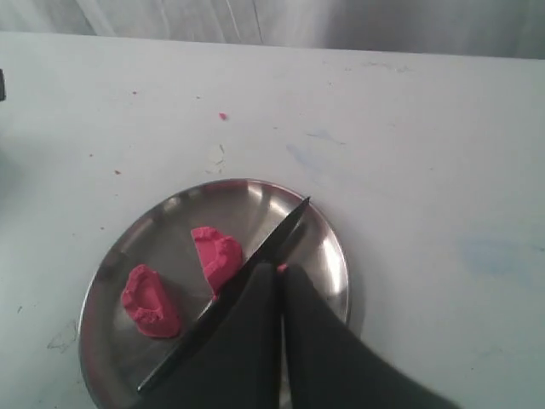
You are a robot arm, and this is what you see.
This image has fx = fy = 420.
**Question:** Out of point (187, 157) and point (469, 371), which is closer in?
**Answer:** Point (469, 371)

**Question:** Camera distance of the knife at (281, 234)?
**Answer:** 427 mm

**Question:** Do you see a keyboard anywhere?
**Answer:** No

